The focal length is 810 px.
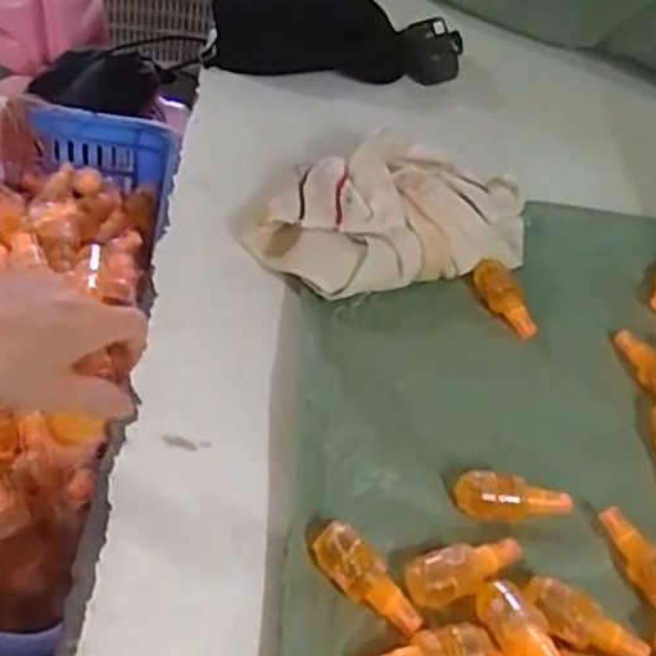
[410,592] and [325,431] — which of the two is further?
[325,431]

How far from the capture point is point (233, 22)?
0.854 meters

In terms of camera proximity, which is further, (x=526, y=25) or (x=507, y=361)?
(x=526, y=25)

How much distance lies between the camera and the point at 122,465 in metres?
0.549

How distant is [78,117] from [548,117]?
539mm

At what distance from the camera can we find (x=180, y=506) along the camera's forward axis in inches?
21.35

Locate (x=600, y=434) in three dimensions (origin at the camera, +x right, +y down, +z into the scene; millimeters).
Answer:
(213, 82, 644)

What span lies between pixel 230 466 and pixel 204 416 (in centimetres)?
4.1

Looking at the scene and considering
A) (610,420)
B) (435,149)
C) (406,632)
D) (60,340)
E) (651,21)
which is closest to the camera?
(60,340)

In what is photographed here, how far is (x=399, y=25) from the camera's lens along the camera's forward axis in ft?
3.038

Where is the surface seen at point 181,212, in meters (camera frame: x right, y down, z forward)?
(-0.131, -0.104, 0.715)

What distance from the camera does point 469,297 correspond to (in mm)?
712

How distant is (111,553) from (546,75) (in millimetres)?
720

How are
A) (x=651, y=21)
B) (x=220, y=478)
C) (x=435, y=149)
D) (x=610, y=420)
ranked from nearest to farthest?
1. (x=220, y=478)
2. (x=610, y=420)
3. (x=435, y=149)
4. (x=651, y=21)

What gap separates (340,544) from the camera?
51.1 cm

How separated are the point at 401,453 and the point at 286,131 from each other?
37.7 centimetres

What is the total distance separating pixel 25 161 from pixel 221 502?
0.590 m

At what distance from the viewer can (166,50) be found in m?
1.170

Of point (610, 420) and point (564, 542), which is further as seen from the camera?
point (610, 420)

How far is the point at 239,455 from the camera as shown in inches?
22.33

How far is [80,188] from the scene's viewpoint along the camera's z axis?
91.1 cm

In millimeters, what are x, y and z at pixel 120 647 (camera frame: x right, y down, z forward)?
(-120, 183, 482)

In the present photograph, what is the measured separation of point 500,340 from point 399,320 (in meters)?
0.088
